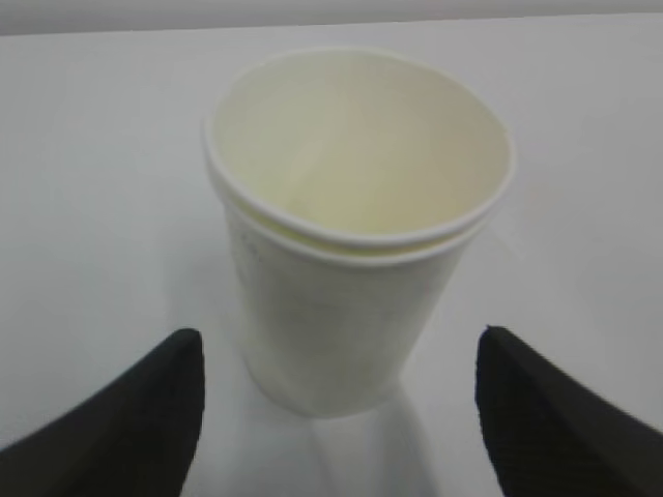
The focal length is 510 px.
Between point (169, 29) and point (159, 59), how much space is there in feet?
0.240

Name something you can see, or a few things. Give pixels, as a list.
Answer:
- paper cup [353,228]

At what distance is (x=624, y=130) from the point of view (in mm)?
301

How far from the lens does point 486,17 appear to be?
0.444m

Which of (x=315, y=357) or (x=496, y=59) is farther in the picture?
(x=496, y=59)

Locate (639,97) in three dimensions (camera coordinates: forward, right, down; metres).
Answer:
(0.336, 0.201, -0.087)

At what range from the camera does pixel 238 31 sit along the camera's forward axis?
34.6 cm

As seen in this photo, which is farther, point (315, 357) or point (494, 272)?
point (494, 272)

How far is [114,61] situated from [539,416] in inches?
11.70

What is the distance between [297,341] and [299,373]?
1.7 cm

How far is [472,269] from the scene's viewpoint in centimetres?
20.4

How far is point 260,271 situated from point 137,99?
202 mm

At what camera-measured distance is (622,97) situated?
0.333m

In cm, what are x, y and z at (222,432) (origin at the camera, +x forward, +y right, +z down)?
(14.6, -3.1, 5.7)

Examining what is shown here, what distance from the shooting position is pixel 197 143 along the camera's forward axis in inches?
9.77

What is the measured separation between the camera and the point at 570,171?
26.4cm

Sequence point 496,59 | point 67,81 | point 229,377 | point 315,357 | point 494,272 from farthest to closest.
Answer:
point 496,59 → point 67,81 → point 494,272 → point 229,377 → point 315,357

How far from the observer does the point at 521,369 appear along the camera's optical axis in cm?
9.3
